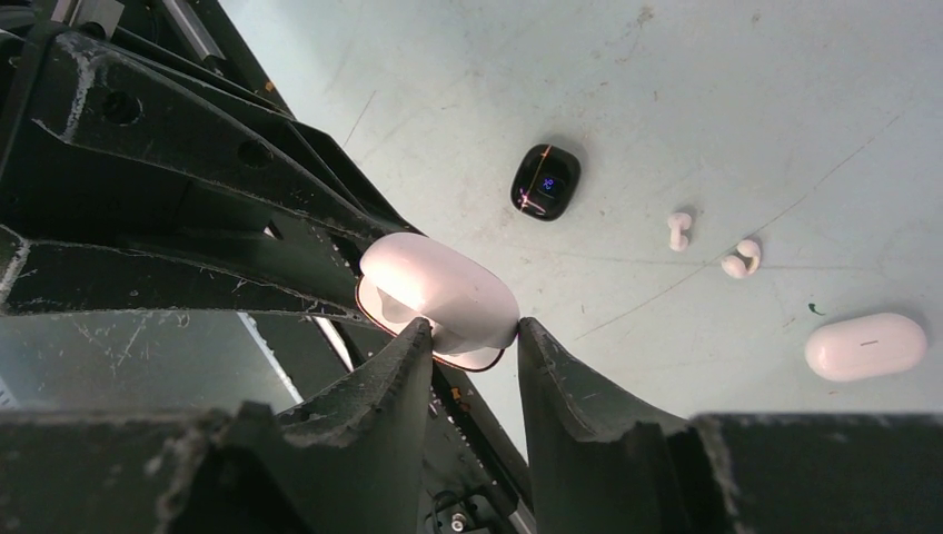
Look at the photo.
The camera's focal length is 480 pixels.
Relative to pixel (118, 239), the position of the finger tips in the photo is lower.
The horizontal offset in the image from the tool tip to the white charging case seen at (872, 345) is 0.26 m to the right.
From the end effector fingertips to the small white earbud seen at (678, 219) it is 0.24 m.
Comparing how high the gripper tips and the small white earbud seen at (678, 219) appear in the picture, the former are lower.
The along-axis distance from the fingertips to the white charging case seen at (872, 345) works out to 0.08 m.
